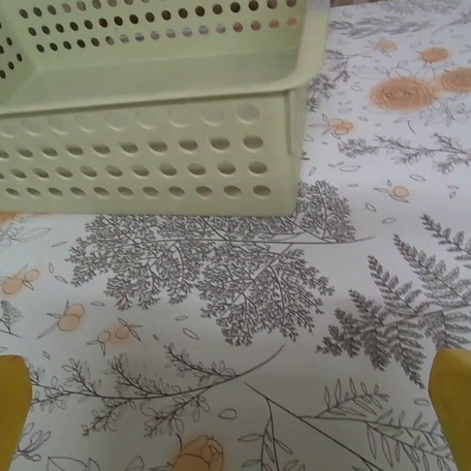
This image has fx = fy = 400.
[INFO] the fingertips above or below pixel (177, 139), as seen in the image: Below.
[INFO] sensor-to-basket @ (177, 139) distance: 7.1 inches.
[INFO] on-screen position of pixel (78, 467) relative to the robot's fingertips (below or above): Below.
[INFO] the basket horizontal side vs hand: Left.
